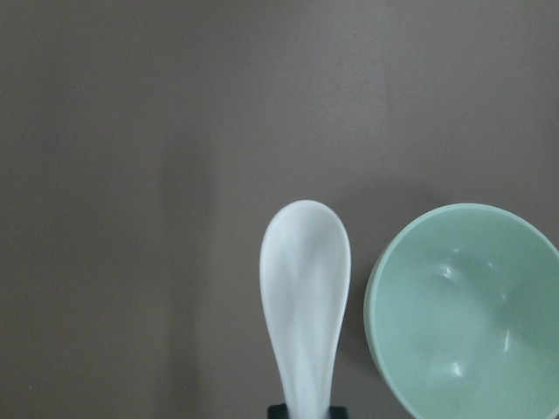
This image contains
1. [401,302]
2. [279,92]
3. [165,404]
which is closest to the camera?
[165,404]

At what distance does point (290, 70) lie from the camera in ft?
1.006

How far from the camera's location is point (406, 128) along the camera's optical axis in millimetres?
311

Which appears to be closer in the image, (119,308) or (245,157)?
(119,308)

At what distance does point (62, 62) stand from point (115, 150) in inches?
2.96

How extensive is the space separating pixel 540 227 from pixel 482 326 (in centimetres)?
9.5

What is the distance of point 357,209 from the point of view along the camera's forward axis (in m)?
0.292

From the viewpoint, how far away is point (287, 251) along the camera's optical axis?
18.2 centimetres

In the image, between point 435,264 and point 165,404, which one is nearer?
point 165,404

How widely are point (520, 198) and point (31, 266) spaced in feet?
1.145

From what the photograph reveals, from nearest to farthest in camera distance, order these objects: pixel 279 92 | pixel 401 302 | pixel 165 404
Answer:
pixel 165 404 → pixel 401 302 → pixel 279 92

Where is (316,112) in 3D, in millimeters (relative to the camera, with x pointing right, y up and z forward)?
(27, 74, 303)

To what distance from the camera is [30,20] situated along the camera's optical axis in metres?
0.287

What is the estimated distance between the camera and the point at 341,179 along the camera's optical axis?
29.5 cm

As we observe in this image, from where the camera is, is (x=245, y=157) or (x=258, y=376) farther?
(x=245, y=157)

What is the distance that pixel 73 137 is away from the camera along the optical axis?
274mm

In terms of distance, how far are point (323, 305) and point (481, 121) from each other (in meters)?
0.236

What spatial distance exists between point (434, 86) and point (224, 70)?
0.541ft

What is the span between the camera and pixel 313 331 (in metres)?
0.159

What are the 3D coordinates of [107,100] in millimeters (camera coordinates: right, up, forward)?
(-120, 77, 283)

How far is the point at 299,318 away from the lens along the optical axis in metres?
0.162

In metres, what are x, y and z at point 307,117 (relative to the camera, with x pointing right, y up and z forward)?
(0.020, 0.070, 0.301)
